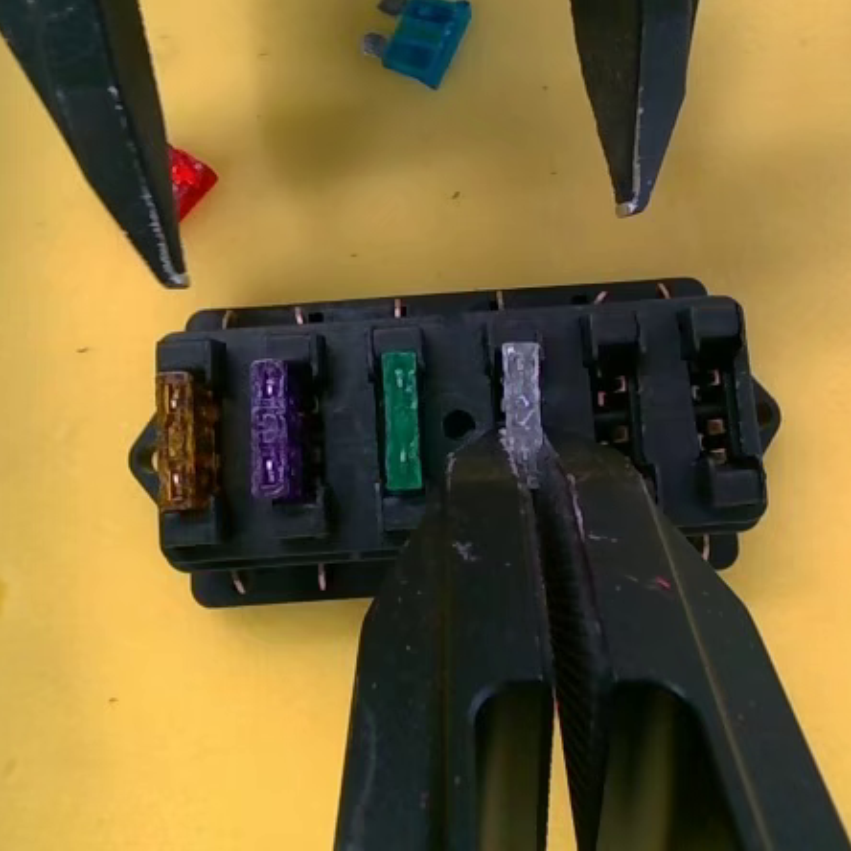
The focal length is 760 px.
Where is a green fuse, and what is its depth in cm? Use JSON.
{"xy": [399, 367], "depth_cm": 10.8}
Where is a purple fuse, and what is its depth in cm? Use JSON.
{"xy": [275, 395], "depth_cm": 10.6}
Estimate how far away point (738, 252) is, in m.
0.15
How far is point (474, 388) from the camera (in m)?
0.11
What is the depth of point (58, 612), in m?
0.13
